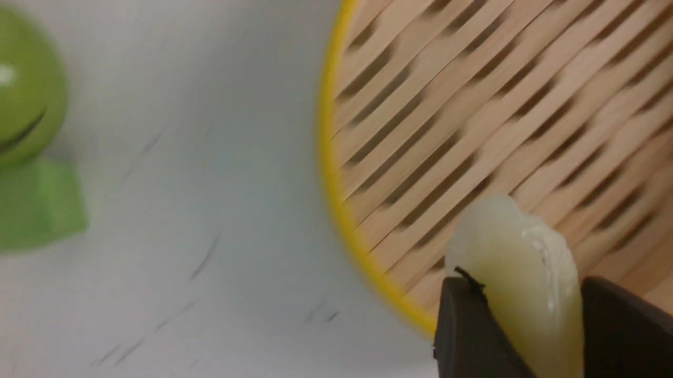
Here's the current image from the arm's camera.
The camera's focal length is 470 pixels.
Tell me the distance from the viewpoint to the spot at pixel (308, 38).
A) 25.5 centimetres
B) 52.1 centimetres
A
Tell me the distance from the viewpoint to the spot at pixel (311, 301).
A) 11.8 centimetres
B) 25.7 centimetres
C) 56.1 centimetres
B
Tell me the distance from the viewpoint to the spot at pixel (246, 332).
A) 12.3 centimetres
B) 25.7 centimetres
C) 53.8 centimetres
B
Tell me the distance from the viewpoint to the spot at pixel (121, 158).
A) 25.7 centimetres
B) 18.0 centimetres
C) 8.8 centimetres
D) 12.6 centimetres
A
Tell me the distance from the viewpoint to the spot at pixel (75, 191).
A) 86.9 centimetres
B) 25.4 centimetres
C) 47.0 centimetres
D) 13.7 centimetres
B
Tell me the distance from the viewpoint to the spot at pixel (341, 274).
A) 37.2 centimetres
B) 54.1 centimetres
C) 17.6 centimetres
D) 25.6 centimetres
D
